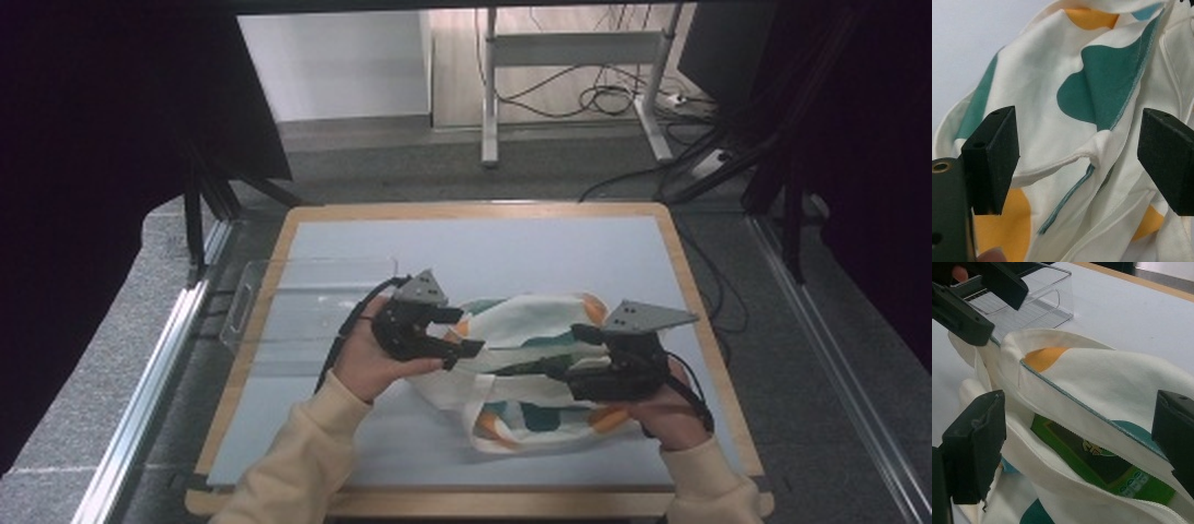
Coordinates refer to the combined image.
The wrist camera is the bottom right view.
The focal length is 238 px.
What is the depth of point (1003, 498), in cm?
22.1
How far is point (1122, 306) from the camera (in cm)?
43.2
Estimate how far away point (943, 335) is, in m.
0.431
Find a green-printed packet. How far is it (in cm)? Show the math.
Pixel: (1095, 467)
Edges: (1034, 433), (1168, 503)
Apparent span = √((1168 − 1034)² + (503 − 433)²) = 151 px
Real span ≈ 13.6 cm
Distance from the camera = focal length × real span / apparent span = 238 × 13.6 / 151 = 21.4 cm
